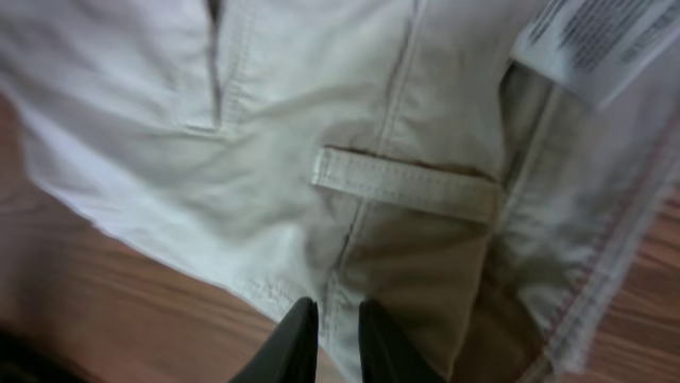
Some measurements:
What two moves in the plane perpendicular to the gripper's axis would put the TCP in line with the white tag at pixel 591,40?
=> 0.086 m right, 0.069 m up
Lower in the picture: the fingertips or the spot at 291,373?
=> the spot at 291,373
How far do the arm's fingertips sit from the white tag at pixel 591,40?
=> roughly 0.123 m
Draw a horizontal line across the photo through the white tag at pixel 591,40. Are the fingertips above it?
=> no
